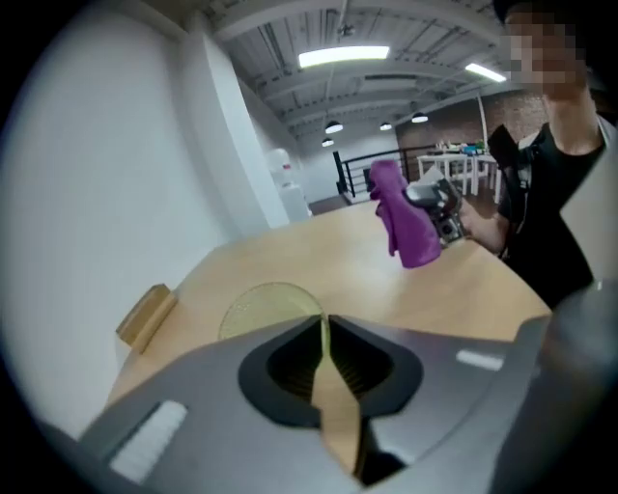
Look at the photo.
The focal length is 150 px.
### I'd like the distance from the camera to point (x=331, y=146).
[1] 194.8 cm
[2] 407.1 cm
2

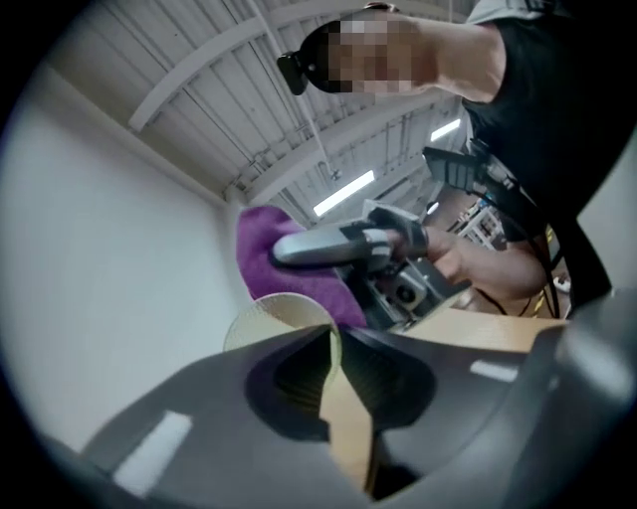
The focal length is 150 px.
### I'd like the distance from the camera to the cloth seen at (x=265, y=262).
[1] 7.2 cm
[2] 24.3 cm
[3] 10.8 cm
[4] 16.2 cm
3

